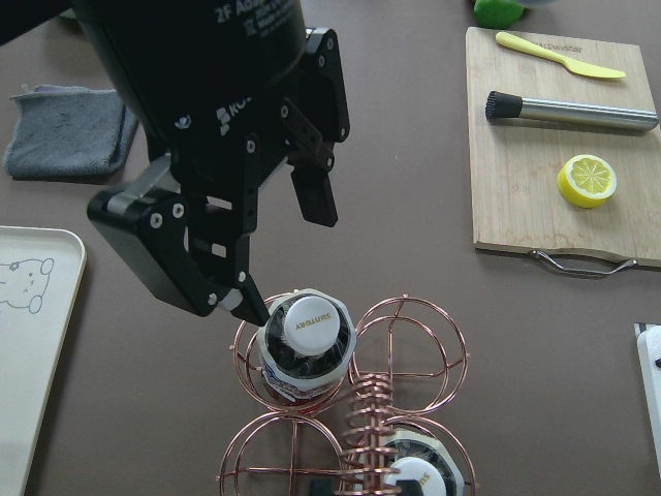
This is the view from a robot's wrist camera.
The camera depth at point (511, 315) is 0.501 m.
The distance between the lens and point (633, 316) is 0.508 m.
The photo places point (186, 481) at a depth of 0.422 m.
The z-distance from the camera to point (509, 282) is 0.517 m.
